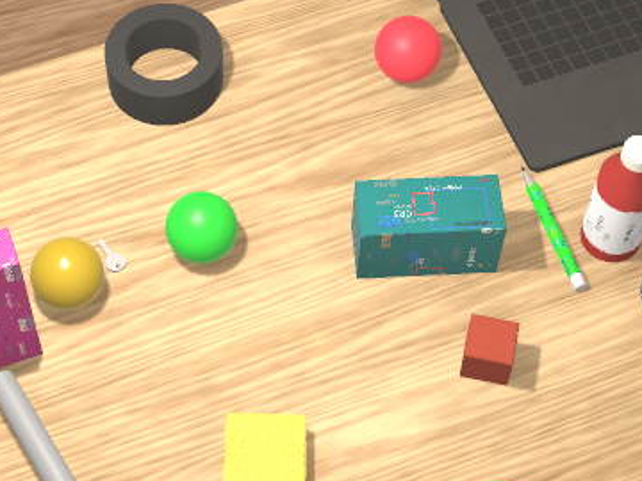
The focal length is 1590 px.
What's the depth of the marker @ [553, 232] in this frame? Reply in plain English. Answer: That's 1.49 m.
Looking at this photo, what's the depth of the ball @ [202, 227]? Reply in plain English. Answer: The depth is 1.42 m.
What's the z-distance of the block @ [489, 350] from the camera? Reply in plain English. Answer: Roughly 1.39 m from the viewpoint.
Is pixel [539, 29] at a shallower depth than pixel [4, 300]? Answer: no
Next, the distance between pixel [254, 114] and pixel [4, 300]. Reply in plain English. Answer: I'd say 0.36 m.
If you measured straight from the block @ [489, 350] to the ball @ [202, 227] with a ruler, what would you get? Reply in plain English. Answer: I get 0.28 m.
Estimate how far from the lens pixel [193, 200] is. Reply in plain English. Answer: Depth: 1.43 m.
